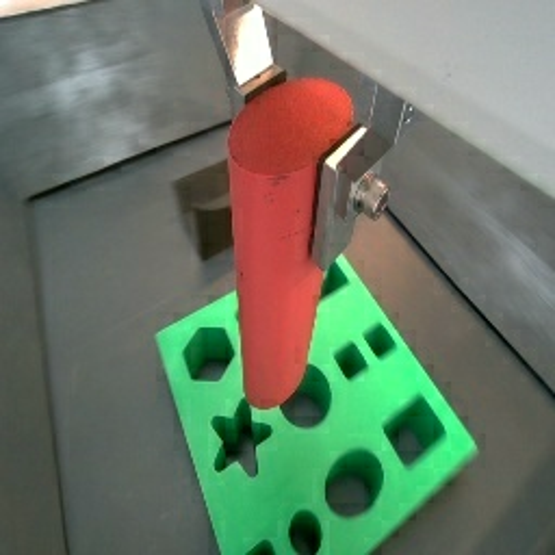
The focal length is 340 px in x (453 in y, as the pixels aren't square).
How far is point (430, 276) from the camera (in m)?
0.471
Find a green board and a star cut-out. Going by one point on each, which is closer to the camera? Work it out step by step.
Green board: at (367, 436), depth ~ 30.7 cm
Star cut-out: at (239, 436), depth ~ 34.7 cm
Comparison: 30.7 < 34.7
Closer to the camera: green board
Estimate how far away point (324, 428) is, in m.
0.311
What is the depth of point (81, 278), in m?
0.458
